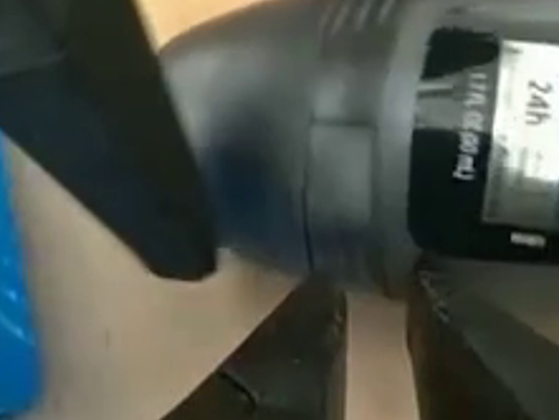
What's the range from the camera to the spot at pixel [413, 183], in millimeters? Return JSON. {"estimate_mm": 102}
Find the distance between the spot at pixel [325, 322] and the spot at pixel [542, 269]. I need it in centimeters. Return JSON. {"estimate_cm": 3.3}
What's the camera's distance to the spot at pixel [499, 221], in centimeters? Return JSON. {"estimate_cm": 10.1}
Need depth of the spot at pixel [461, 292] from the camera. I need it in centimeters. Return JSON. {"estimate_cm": 9.8}
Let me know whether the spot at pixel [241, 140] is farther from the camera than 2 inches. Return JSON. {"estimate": true}
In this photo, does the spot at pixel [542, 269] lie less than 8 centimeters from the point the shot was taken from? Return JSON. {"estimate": false}
